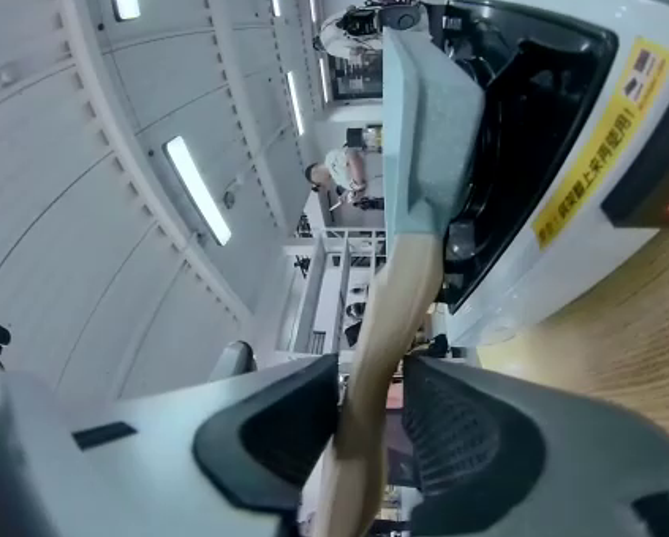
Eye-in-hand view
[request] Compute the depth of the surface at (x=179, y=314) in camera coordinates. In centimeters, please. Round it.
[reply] 234 centimeters
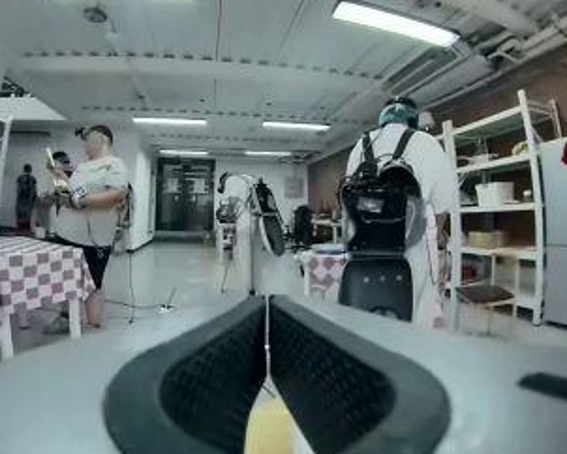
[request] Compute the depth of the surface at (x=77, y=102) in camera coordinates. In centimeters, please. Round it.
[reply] 371 centimeters
